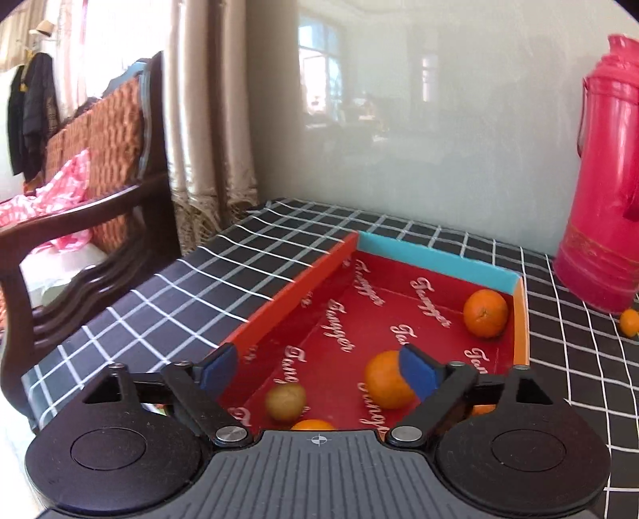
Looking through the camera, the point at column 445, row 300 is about 26.5 cm away.
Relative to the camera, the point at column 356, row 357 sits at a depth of 22.4 cm.
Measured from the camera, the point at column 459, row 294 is 25.5 cm away.
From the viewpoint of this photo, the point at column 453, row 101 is 36.3 cm away.
